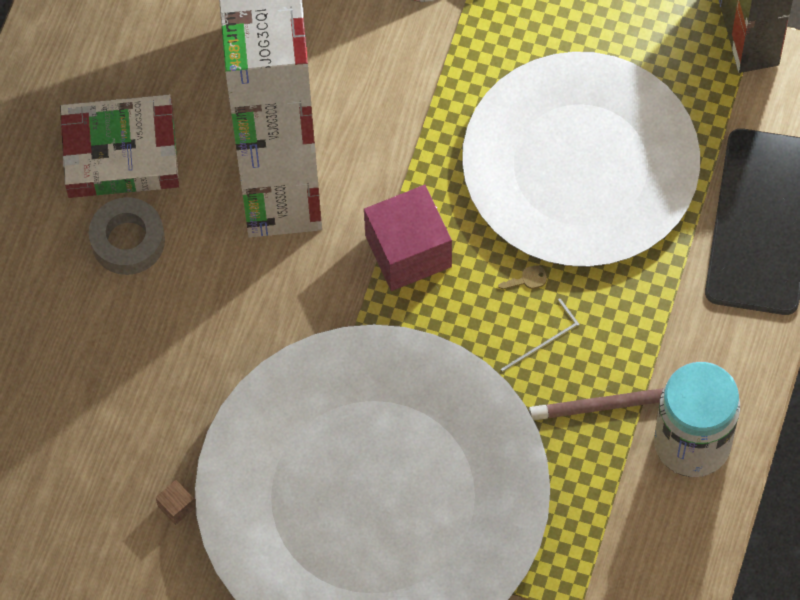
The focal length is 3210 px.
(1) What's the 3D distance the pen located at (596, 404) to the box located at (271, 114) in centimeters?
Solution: 35 cm
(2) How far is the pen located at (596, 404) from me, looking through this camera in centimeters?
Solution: 248 cm
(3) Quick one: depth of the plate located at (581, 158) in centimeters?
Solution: 257 cm
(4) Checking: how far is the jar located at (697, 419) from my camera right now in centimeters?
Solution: 238 cm
